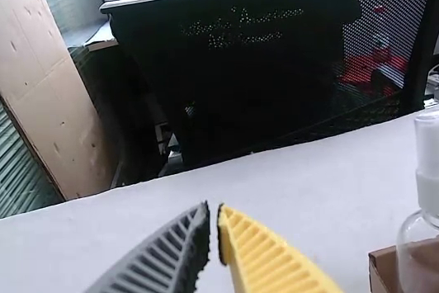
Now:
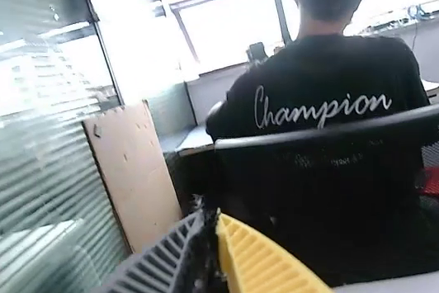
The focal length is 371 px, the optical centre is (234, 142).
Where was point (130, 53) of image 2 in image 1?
out of view
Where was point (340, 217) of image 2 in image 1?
[255, 107]
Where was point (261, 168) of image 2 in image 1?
[169, 51]
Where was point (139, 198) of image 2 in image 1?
[35, 95]
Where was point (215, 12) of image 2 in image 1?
out of view
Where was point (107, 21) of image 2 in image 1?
out of view
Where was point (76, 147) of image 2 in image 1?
out of view
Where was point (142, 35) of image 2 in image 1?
out of view
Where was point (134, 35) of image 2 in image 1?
out of view
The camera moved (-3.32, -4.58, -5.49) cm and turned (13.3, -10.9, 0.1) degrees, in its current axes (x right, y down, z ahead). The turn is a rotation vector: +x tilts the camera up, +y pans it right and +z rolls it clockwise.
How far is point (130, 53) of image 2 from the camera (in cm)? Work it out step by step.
Same point in image 1: out of view, so can't triangulate
Estimated depth ≈ 123.2 cm
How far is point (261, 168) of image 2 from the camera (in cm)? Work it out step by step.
Same point in image 1: (169, 51)
Lens distortion: small
With the camera's turn undone = (169, 51) rotated by (-13.3, 10.9, -0.1) degrees = (241, 140)
Parallax in y = 140 − 168 = -28 px
Pixels from centre = 140 − 142 = -2 px
Depth = (focal length × move down − pixels from centre × move ahead) / parallax = (371 × (-4.58) − (-2) × (-5.49)) / (-28) = (-1699.18 − 10.98) / (-28) = -1710.16 / (-28) = 61.1 cm
